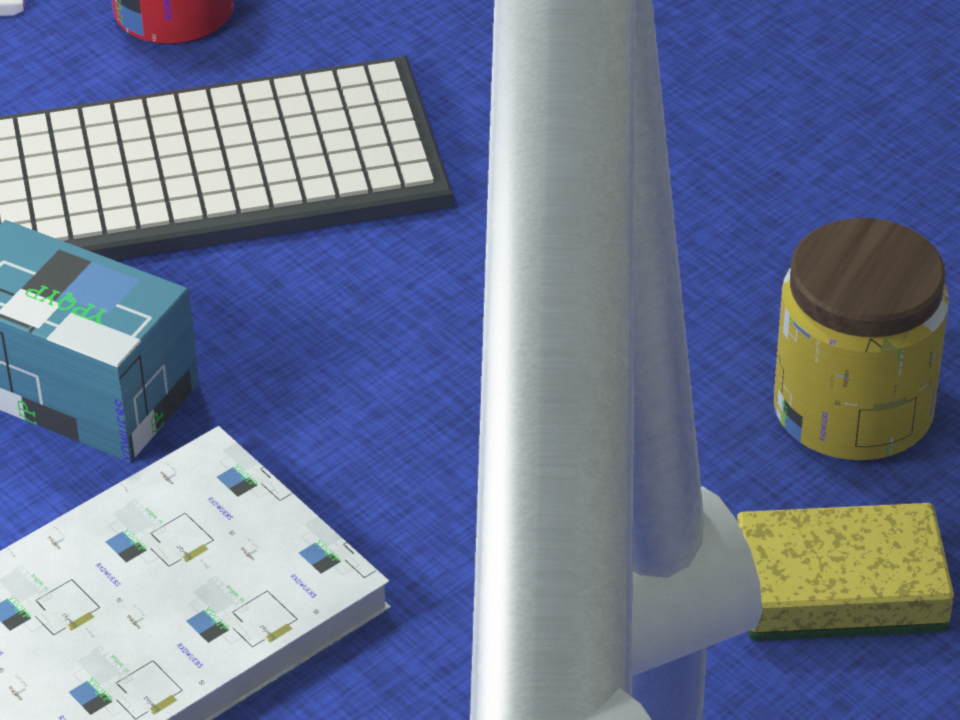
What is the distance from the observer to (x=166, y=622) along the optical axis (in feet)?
4.79

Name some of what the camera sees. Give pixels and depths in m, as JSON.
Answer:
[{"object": "sponge", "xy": [849, 571], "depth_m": 1.468}, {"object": "box", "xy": [90, 343], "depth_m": 1.529}]

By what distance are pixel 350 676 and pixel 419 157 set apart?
0.37m

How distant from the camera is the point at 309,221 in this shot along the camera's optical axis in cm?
169.1

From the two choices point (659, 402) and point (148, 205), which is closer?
point (659, 402)

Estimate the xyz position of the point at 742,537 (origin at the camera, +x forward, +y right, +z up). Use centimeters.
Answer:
(124.6, 10.9, -7.4)

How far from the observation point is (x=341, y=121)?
1.74 m

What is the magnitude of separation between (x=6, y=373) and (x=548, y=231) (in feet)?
2.11

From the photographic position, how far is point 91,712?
4.659 ft

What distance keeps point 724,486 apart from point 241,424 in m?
0.26

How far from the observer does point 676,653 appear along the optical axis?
1249 millimetres

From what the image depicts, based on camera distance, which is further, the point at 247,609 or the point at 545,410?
the point at 247,609

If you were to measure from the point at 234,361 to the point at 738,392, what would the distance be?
0.27m

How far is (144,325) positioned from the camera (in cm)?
153.8

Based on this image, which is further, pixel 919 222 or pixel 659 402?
pixel 919 222

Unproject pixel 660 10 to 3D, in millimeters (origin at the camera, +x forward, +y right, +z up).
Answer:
(1841, 111, 215)

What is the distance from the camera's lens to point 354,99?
1.75 metres

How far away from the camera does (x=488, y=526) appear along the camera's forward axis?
952mm
